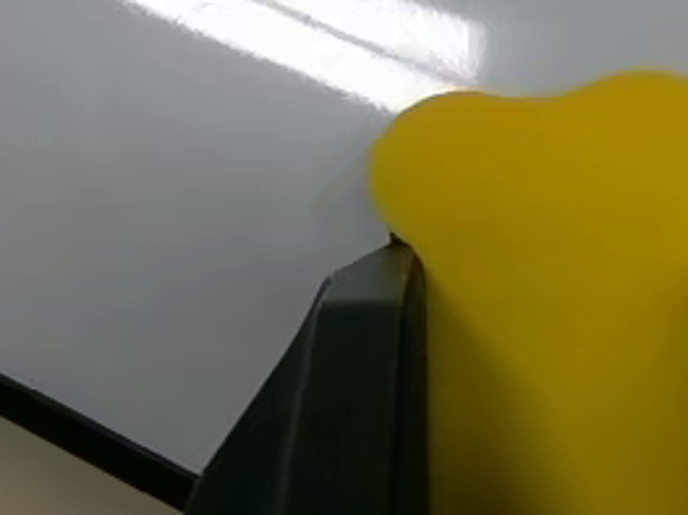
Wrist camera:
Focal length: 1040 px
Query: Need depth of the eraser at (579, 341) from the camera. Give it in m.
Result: approx. 0.093 metres
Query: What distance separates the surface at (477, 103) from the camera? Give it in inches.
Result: approx. 4.0 inches
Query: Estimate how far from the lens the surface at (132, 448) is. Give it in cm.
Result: approx. 11.3 centimetres
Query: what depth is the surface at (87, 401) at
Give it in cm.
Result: approx. 11.5 centimetres
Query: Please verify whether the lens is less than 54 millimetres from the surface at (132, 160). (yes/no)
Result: no
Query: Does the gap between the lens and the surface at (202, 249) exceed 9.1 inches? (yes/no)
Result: no
